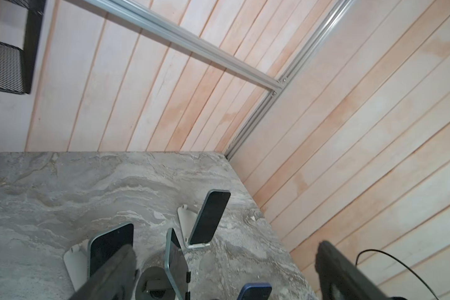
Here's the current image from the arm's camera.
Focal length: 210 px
Would turning the camera to the right make the black round-based stand at (155, 295) drift toward the edge of the frame?
Yes.
Sweeping your eyes across from the left edge, would the dark phone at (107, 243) be seen before or after the midpoint?
Before.
Suppose someone pokes the dark phone so it slides left in the picture; does it go toward the centre or away from the centre of the frame?
Away from the centre.
